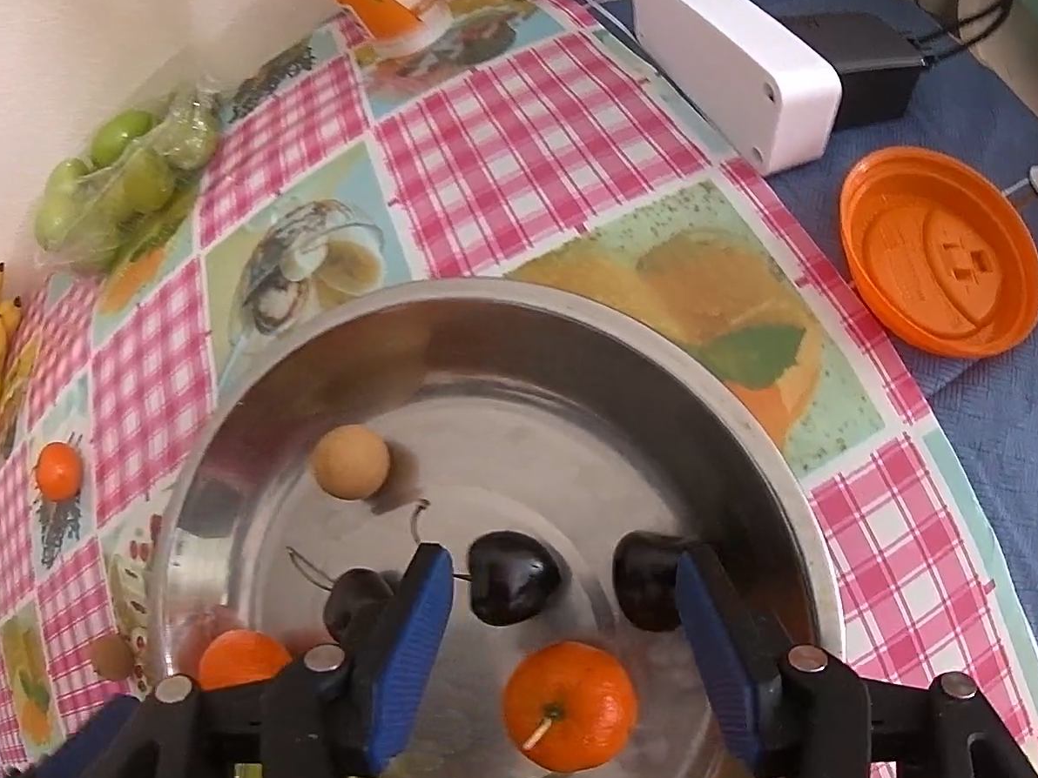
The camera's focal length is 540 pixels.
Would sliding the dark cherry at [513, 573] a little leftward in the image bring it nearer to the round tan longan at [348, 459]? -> yes
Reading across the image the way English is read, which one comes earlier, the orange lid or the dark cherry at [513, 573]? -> the dark cherry
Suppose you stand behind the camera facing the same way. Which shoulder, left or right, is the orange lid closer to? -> right
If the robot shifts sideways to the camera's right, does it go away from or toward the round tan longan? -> away from
